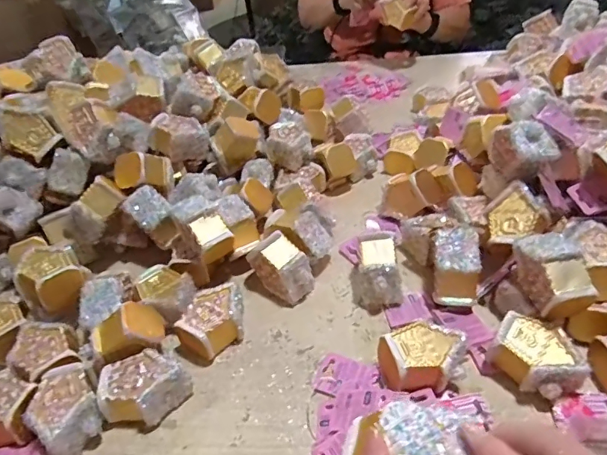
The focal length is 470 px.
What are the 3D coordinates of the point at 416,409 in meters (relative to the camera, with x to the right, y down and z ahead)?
(0.071, 0.115, 0.295)

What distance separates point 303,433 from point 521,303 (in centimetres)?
26.3

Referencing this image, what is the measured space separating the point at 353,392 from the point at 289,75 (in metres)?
0.606

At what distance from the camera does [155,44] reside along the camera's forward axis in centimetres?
196.7

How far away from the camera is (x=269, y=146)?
742mm

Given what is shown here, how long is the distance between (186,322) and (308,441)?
7.10 inches

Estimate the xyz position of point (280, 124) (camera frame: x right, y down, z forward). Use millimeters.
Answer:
(-37, -165, 750)

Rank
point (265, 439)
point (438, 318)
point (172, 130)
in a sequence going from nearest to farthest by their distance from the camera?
point (265, 439) → point (438, 318) → point (172, 130)

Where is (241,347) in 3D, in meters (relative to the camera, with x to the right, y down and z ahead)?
(-0.072, 0.138, 0.540)

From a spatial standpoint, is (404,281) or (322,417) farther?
(404,281)

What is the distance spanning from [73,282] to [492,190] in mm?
533

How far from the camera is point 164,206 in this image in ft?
2.048

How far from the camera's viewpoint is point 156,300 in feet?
1.758

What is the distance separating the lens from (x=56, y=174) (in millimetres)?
636

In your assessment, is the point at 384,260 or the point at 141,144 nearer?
the point at 384,260

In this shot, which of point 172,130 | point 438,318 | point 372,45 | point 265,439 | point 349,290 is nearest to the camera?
point 265,439

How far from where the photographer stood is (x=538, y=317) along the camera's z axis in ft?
1.543

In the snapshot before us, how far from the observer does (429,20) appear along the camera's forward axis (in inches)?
43.05

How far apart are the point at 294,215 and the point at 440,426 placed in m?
0.371

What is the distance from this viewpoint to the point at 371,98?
0.980m

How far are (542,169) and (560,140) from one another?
0.157 ft

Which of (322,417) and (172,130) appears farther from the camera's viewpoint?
(172,130)

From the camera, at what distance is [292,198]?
25.46 inches
